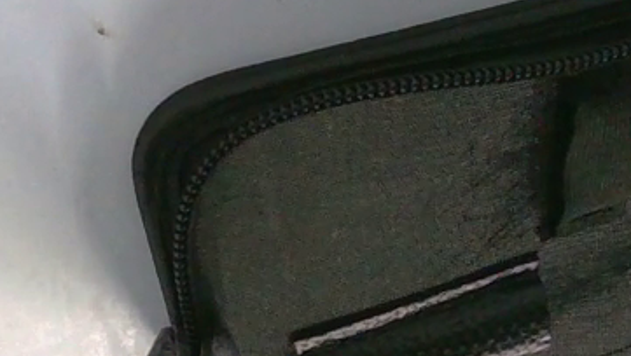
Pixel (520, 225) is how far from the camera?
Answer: Around 0.156 m.
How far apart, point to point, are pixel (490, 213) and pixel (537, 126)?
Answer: Around 0.019 m.
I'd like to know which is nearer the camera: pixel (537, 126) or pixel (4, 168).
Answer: Pixel (4, 168).
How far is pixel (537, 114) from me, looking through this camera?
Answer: Around 0.145 m.
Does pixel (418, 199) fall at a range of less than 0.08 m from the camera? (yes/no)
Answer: No.
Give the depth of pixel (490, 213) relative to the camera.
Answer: Around 0.153 m.
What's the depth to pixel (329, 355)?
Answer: Around 0.155 m.
